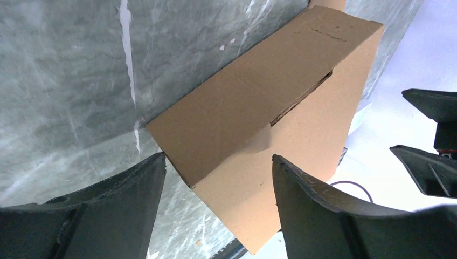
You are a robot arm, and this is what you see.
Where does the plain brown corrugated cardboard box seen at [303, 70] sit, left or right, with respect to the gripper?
right
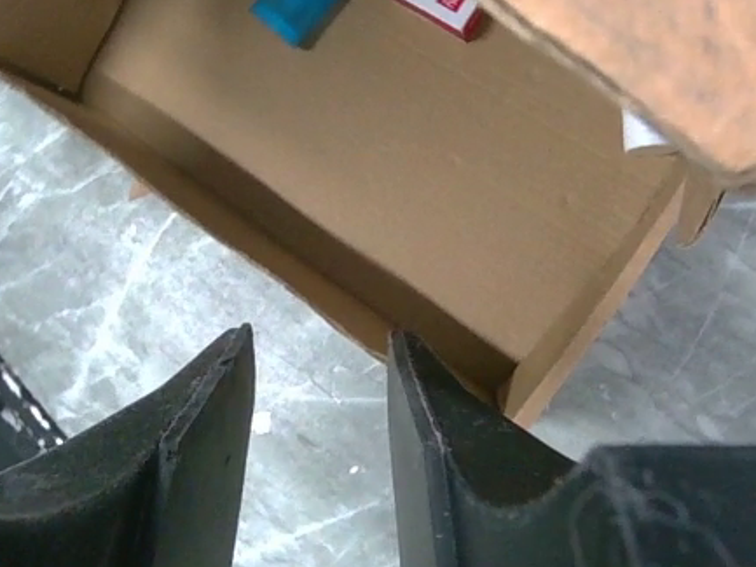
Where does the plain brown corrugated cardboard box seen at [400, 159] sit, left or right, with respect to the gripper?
right
